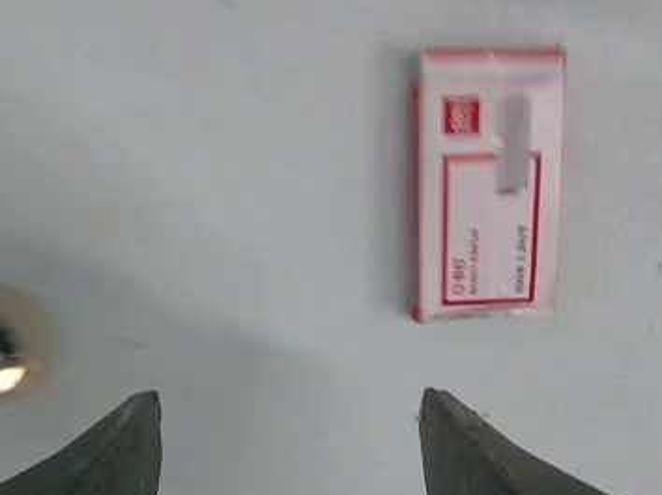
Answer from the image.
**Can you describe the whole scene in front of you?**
I'm looking at a plain, pale grey surface with a small red and white box in the upper right. At the left edge there is a partly visible, blurry object with a dark part and a bright shine. My two dark gripper fingers reach in from the bottom, with a gap between them.

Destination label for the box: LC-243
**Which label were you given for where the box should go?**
LC-243

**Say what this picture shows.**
A small white box with red edges and printing lies on a pale surface, with the two dark tips of my gripper at the bottom of the view.

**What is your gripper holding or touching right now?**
Nothing; it's empty.

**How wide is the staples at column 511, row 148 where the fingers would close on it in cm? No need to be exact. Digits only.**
4

